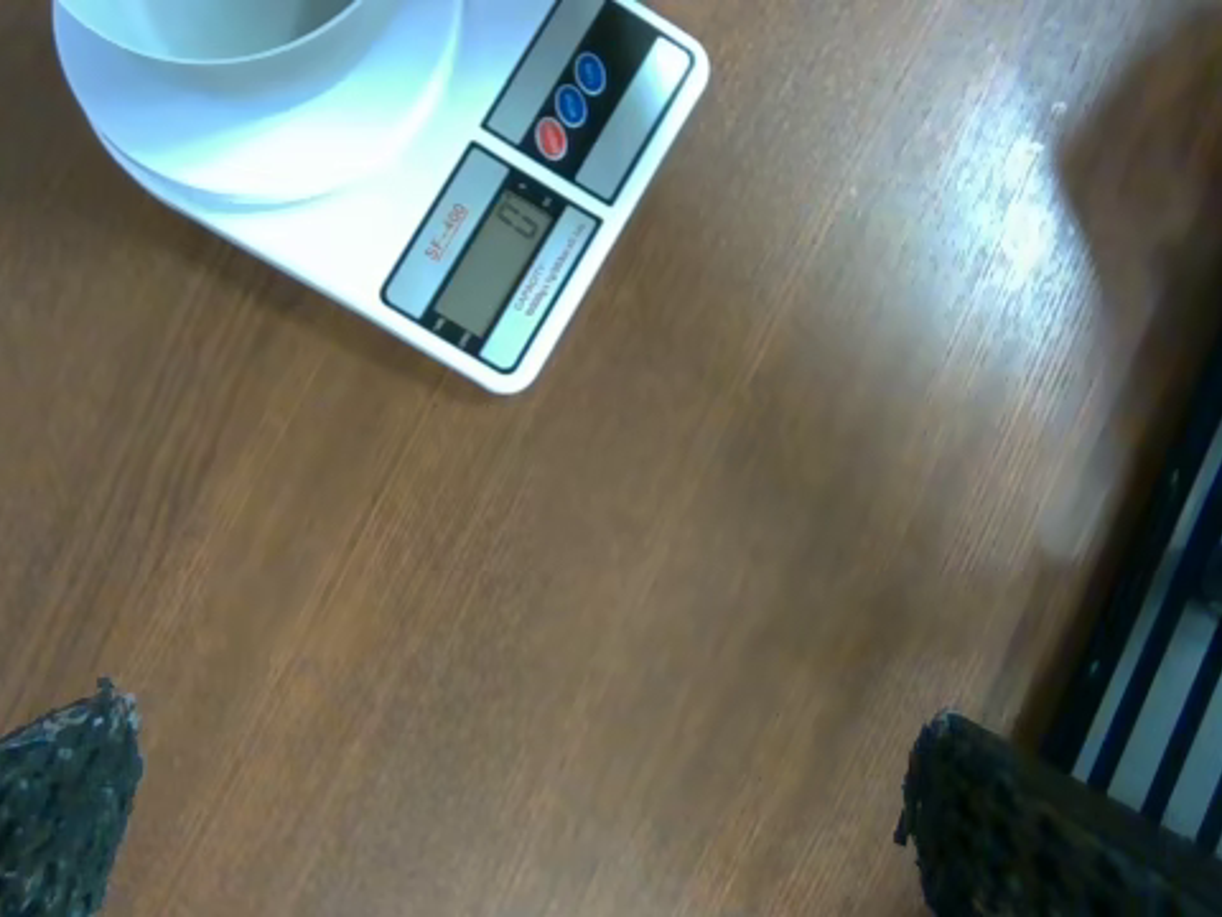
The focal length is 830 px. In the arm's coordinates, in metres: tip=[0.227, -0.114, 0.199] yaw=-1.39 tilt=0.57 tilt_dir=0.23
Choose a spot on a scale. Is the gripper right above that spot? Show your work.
Scale: pixel (510, 230)
Going straight down, the gripper lands at: (551, 615)
Offset right in the image ≈ -0.015 m
Offset up in the image ≈ 0.138 m
Image right, in the arm's axes = (cos(yaw), sin(yaw)) = (cos(-1.39), sin(-1.39)) = (0.180, -0.984)
Image up, in the arm's axes = (-sin(yaw), cos(yaw)) = (0.984, 0.180)
Move = offset right × image right + offset up × image up = -0.015 × (0.180, -0.984) + 0.138 × (0.984, 0.180) = (0.133, 0.040) m
Target = tip + move = (0.227, -0.114) + (0.133, 0.040) = (0.360, -0.074) m
Distance to move = √(0.133² + 0.040²) = 0.139 m
Lined up (within 0.02 m)? 0.139 ≥ 0.02, so no
